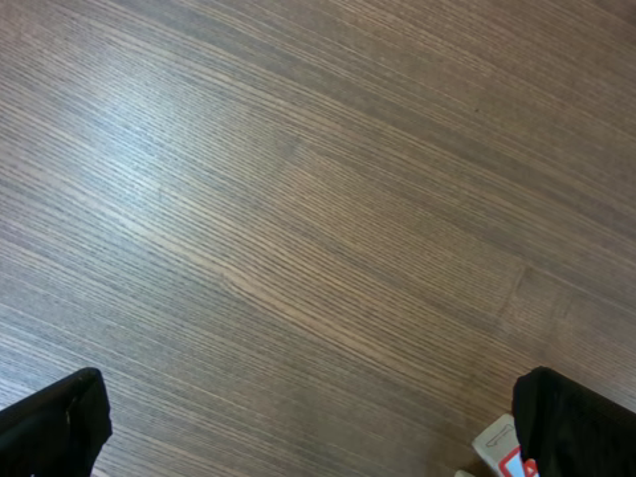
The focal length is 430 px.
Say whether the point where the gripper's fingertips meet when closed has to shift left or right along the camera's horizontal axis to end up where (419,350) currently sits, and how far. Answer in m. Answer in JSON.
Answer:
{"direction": "right", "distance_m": 0.062}

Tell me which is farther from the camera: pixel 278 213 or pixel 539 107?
pixel 539 107

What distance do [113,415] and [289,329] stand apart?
11.0cm

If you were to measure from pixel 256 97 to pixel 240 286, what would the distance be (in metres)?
0.116

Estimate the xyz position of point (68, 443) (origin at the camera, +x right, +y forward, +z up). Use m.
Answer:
(-0.047, 0.081, -0.039)

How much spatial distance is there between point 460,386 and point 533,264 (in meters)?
0.090

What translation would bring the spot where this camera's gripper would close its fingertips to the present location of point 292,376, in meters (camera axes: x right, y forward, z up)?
(-0.014, 0.157, -0.047)

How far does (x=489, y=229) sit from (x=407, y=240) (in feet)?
0.178

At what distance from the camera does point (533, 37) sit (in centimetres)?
28.5

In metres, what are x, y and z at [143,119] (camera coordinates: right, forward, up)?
(-0.104, 0.256, 0.071)

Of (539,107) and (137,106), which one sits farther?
(539,107)

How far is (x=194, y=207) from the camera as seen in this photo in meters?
0.255

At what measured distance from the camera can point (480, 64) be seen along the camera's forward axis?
0.280 metres

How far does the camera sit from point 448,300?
265mm

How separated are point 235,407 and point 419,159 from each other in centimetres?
18.6

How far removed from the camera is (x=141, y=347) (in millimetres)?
245

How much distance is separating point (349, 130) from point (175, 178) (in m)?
0.109

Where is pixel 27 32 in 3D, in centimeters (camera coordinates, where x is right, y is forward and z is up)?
(-17.3, 25.4, 12.3)

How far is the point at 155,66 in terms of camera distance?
260 millimetres

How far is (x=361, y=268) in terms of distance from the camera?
262 millimetres

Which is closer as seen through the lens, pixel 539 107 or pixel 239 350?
pixel 239 350

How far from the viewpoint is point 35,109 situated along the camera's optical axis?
25.1cm

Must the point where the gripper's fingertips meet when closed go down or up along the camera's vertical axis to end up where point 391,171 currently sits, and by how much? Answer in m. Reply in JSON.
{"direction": "up", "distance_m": 0.076}

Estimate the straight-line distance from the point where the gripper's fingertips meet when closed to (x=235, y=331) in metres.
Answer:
0.164

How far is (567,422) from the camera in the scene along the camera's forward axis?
0.259ft
